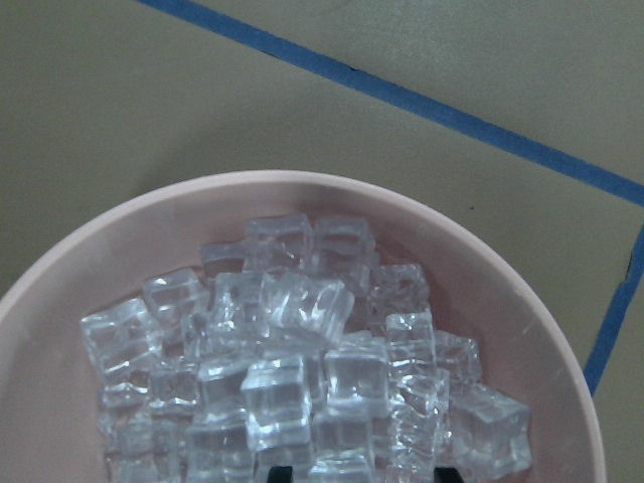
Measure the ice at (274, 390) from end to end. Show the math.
Real span: about 3.1 cm
Edge pixels: (271, 360), (282, 445)
Apparent span = sqrt((282 - 271)^2 + (445 - 360)^2) = 86 px
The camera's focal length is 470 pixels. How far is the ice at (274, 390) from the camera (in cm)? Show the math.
Depth = focal length * real span / apparent span = 470 * 3.1 / 86 = 16.9 cm
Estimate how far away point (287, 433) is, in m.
0.170
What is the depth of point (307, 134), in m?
0.233
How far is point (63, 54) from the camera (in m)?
0.231
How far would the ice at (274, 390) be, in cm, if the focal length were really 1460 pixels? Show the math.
Depth = focal length * real span / apparent span = 1460 * 3.1 / 86 = 52.6 cm
